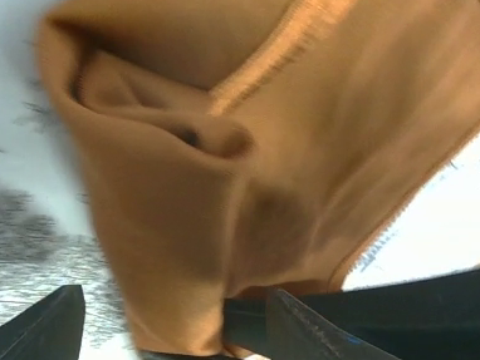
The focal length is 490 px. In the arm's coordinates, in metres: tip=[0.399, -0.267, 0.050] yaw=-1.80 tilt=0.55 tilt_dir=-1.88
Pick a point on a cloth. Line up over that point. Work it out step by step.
Cloth: at (260, 90)
Where the gripper would land: (127, 233)
Error right in the image ~ 0.046 m
Error up in the image ~ 0.041 m
Image right, in the arm's axes = (cos(yaw), sin(yaw)) = (cos(-1.80), sin(-1.80)) = (-0.227, -0.974)
Image up, in the arm's axes = (-sin(yaw), cos(yaw)) = (0.974, -0.227)
Move = error right * image right + error up * image up = 0.046 * (-0.227, -0.974) + 0.041 * (0.974, -0.227) = (0.029, -0.054) m
Goal = tip + move = (0.399, -0.267) + (0.029, -0.054) = (0.428, -0.321) m
Length of the move = sqrt(0.029**2 + (-0.054)**2) = 0.061 m
Lined up before the move (within 0.02 m)? 0.061 >= 0.02, so no
